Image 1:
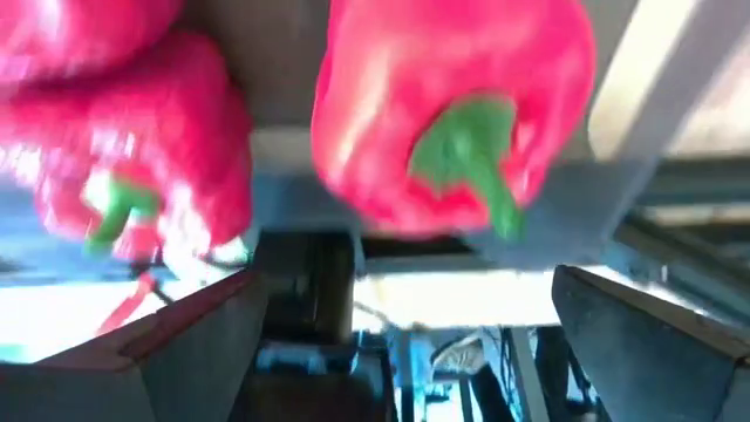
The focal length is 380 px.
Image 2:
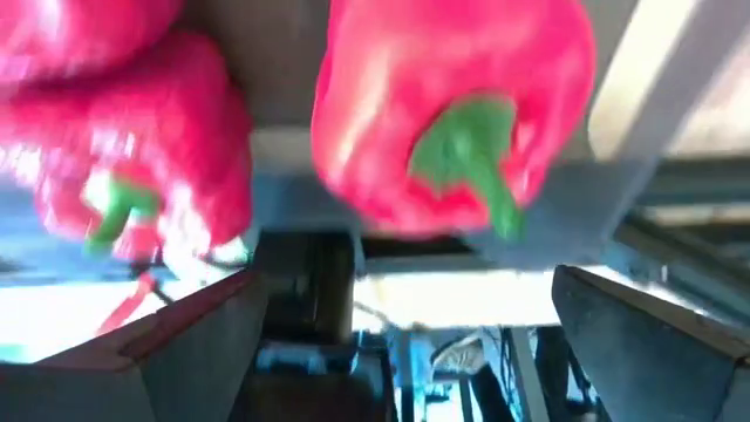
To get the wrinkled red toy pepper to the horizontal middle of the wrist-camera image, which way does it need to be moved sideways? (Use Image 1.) right
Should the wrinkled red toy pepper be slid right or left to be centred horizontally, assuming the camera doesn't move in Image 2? right
